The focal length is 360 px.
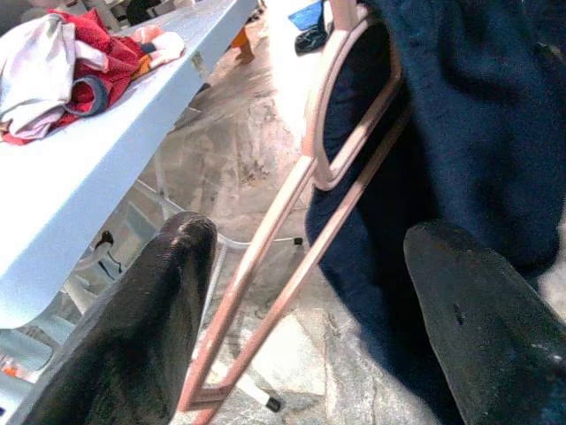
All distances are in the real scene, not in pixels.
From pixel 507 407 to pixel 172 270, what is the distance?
0.06 meters

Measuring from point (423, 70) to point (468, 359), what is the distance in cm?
12.2

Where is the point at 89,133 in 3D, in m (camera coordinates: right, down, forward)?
(-0.216, -0.089, 0.390)

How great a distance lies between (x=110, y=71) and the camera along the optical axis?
1.488 ft

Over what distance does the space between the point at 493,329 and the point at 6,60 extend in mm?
520

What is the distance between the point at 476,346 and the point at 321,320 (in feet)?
3.01

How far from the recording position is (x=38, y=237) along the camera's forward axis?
27.2 centimetres

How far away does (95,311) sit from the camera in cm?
5.9

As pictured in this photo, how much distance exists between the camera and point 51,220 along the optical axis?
0.28 m

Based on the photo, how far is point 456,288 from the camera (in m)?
0.07

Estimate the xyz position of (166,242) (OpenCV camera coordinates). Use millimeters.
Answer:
(-26, 6, 76)

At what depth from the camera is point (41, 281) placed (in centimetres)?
27.0

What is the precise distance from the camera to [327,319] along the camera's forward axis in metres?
0.94

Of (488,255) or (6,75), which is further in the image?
(6,75)

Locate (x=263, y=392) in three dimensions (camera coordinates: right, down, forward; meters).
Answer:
(-0.053, 0.417, 0.839)

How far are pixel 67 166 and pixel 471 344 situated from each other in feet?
1.24

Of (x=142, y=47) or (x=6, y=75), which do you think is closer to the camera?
(x=6, y=75)

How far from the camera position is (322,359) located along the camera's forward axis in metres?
0.88

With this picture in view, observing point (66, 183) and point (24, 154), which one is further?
point (24, 154)

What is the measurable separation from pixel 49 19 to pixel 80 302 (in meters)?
0.49

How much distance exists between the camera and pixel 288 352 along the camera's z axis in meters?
0.92

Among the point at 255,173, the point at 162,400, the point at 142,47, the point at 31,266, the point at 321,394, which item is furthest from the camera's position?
the point at 255,173

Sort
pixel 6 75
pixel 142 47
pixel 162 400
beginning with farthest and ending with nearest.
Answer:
pixel 142 47, pixel 6 75, pixel 162 400
